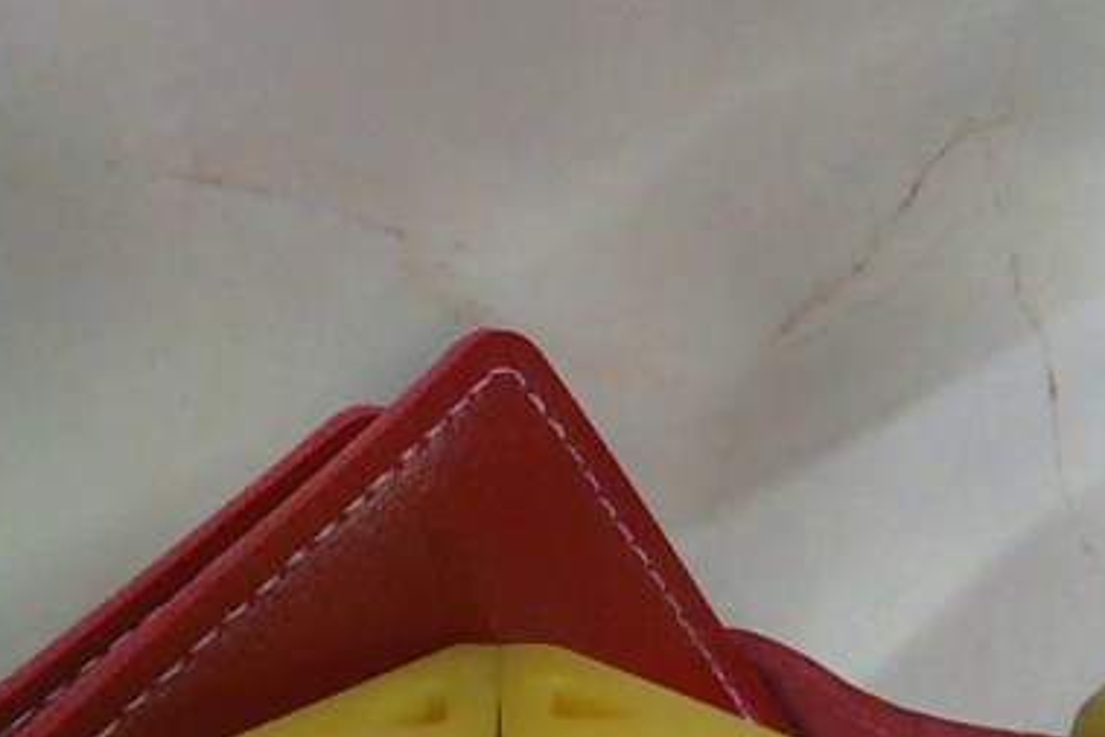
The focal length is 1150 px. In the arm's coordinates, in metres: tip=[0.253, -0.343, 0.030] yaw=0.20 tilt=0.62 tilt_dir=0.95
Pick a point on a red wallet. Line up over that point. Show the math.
Red wallet: pixel (467, 511)
Where the gripper would land: (426, 646)
Offset right in the picture ≈ 0.001 m
Offset up in the picture ≈ 0.014 m
Picture right, in the arm's axes = (cos(yaw), sin(yaw)) = (cos(0.20), sin(0.20)) = (0.980, 0.199)
Picture up, in the arm's axes = (-sin(yaw), cos(yaw)) = (-0.199, 0.980)
Move = offset right × picture right + offset up × picture up = 0.001 × (0.980, 0.199) + 0.014 × (-0.199, 0.980) = (-0.002, 0.014) m
New position = tip + move = (0.253, -0.343) + (-0.002, 0.014) = (0.251, -0.329) m
Distance to move = √((-0.002)² + 0.014²) = 0.014 m
Lined up before the move (within 0.02 m)? 0.014 < 0.02, so yes
